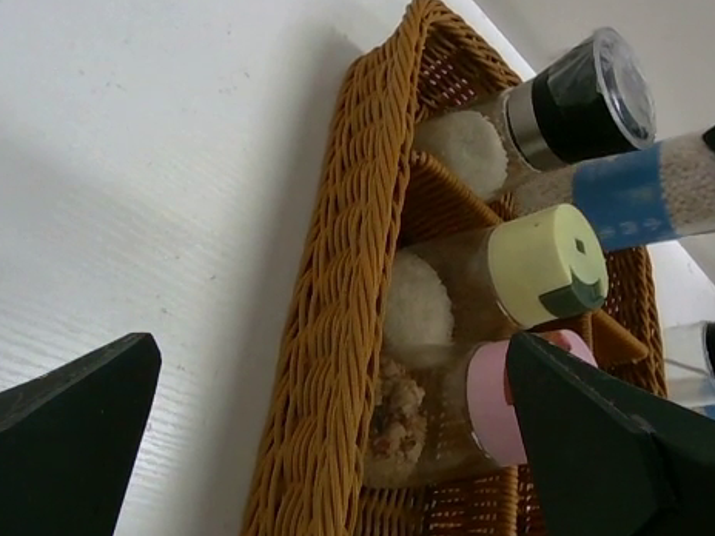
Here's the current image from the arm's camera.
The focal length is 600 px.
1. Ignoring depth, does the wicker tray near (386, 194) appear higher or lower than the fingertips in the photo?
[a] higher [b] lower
[a]
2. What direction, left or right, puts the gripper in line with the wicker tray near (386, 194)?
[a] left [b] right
[b]
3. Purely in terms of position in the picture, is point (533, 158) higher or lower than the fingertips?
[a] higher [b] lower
[a]
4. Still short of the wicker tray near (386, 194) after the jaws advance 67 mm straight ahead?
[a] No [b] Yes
[b]
